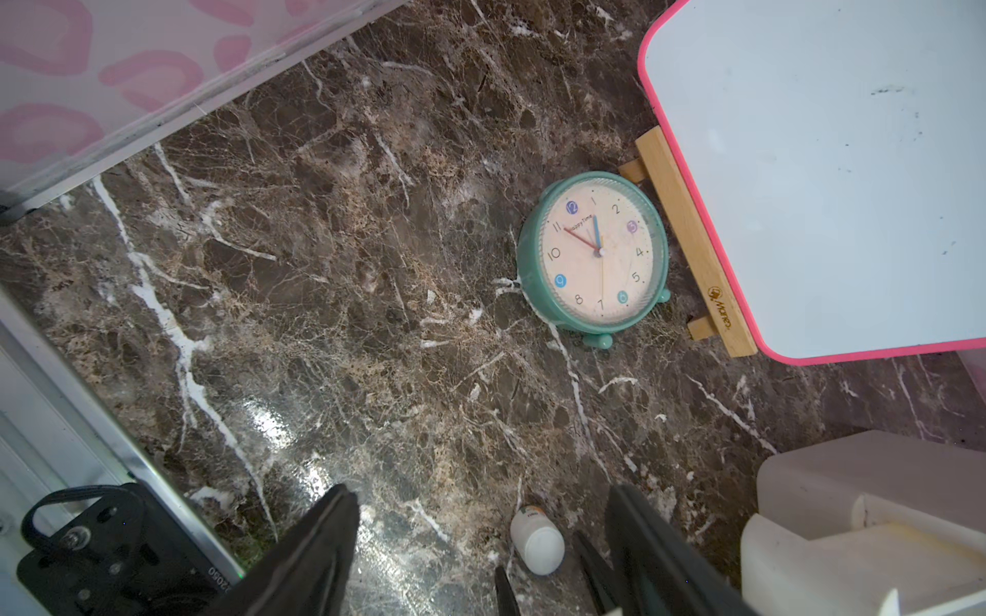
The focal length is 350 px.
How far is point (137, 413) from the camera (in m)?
0.231
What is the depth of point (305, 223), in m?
0.262
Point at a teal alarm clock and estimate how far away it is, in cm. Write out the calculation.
Pixel: (593, 238)
Opposite edges: (542, 193), (642, 317)
Size in pixels = √((642 − 542)² + (317 − 193)²) = 159 px
Real size ≈ 12.5 cm
Depth = focal length × real size / size in pixels = 350 × 12.5 / 159 = 27.5 cm
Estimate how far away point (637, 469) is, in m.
0.317
